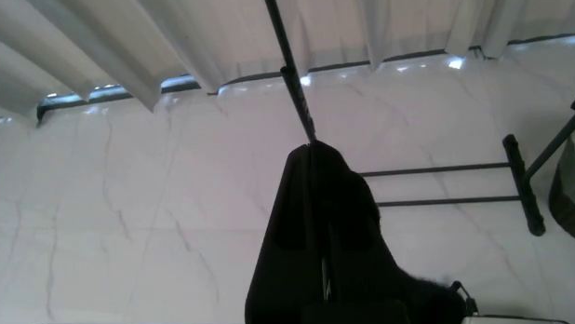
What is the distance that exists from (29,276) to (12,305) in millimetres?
140

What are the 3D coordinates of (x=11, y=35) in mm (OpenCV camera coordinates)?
(-1474, -675, 1583)

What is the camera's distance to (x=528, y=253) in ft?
3.394

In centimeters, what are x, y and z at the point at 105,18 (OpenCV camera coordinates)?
(-89.6, -70.9, 146.2)

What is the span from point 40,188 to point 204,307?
142.0 centimetres

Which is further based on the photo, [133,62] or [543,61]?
[133,62]

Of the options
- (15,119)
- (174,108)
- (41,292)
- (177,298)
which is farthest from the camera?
(15,119)

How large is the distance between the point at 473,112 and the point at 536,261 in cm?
65.1

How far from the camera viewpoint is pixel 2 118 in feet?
7.621

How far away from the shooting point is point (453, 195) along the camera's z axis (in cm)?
119.3

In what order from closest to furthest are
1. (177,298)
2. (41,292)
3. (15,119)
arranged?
(177,298), (41,292), (15,119)

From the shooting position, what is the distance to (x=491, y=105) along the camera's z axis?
4.392ft

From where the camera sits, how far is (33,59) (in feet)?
5.601

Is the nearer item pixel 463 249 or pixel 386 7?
pixel 463 249

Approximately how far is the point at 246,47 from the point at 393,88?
2.664 ft

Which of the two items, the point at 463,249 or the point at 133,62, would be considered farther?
the point at 133,62

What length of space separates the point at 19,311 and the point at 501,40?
2.605 m

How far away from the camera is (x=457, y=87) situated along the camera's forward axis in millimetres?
1434

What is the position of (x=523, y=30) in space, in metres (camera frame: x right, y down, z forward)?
(1.091, -0.610, 1.385)

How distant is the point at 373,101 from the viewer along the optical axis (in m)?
1.519

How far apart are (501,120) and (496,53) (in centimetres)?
35.9

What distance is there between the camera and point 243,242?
4.357 feet

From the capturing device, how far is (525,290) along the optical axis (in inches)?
38.94
